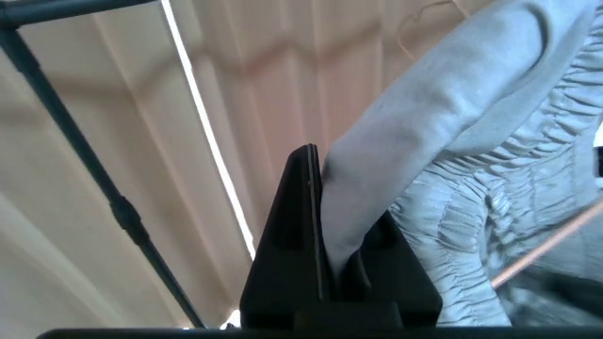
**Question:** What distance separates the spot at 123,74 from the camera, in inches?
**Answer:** 21.8 in or so.

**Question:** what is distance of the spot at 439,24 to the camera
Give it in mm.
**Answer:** Approximately 668 mm.

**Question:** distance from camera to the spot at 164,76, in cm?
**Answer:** 53.5 cm.

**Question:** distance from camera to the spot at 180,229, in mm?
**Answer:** I'd say 792 mm.

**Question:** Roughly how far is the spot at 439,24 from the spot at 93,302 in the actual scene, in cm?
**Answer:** ~112.2 cm

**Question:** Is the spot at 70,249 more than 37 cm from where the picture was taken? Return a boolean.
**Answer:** true

